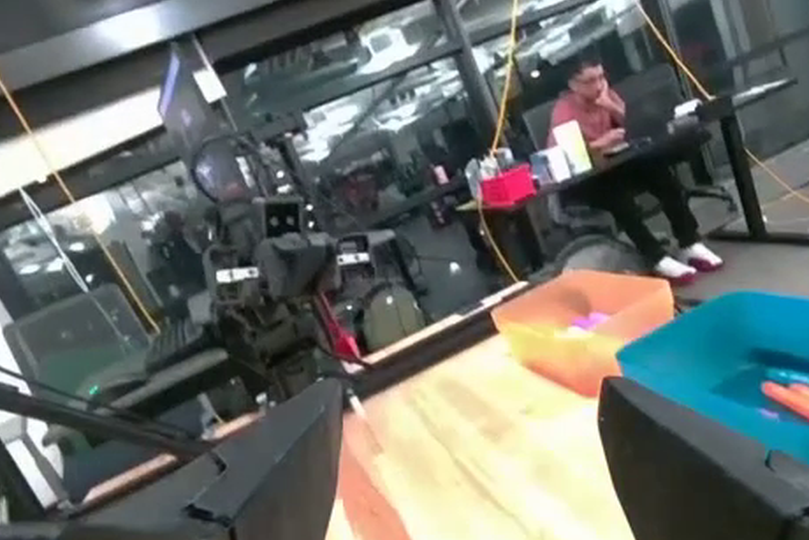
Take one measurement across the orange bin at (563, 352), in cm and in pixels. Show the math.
Physical size ≈ 14.5 cm
Edges: (529, 369), (624, 274)
Size in pixels = √((624 − 529)² + (369 − 274)²) = 134 px
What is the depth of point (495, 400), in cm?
61.5
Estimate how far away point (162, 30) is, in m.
3.201
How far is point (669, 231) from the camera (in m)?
3.444
